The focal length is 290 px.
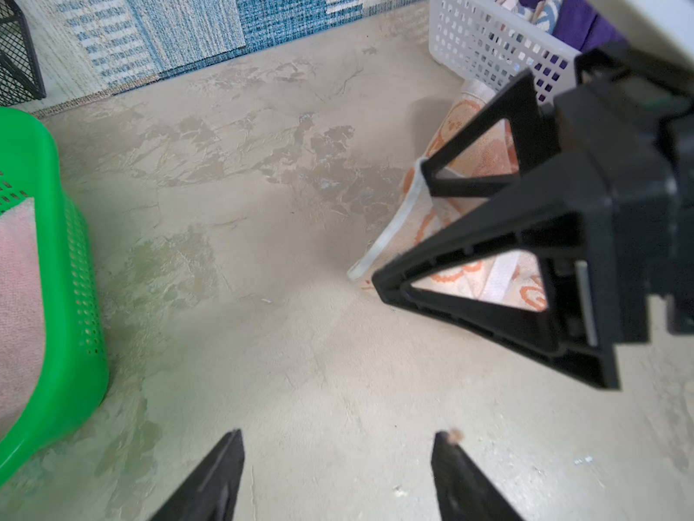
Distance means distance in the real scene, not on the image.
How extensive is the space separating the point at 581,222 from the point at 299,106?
37.2 cm

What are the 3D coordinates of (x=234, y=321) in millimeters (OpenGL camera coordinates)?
(-103, -51, -262)

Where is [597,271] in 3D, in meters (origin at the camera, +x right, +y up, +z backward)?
(0.060, -0.002, -0.072)

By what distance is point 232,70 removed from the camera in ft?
1.29

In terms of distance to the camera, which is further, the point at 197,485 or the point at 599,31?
the point at 599,31

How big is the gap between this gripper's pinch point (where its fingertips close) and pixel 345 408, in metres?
0.16

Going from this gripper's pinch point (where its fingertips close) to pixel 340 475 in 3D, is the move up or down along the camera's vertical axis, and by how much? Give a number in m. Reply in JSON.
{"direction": "down", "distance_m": 0.103}

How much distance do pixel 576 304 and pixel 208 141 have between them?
0.37 m

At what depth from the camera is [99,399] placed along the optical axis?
22.3 centimetres

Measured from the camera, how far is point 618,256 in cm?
6.9

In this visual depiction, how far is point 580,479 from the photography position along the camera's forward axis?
0.24 meters

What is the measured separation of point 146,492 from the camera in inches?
8.31

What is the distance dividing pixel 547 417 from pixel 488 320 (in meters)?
0.21

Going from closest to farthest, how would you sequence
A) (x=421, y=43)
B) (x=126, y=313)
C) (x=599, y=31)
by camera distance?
(x=126, y=313) < (x=599, y=31) < (x=421, y=43)

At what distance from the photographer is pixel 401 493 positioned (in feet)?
0.73

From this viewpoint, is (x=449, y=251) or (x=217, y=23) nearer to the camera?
(x=449, y=251)

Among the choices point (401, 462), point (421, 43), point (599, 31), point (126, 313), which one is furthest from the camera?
point (421, 43)

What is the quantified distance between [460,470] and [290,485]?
0.20 m

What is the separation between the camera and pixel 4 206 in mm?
257

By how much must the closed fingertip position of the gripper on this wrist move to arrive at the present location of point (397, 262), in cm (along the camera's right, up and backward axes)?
(2.3, 4.8, -1.9)

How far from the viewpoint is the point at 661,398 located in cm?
26.4

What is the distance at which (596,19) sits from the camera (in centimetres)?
34.8

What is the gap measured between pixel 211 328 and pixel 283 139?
0.22 m

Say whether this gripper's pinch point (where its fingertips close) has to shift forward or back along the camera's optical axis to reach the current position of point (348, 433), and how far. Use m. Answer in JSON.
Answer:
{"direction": "forward", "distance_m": 0.140}

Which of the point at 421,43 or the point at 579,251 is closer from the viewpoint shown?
the point at 579,251

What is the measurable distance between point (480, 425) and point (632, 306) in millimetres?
210

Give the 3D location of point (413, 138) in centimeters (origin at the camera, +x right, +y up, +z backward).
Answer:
(8.2, 14.4, -36.4)
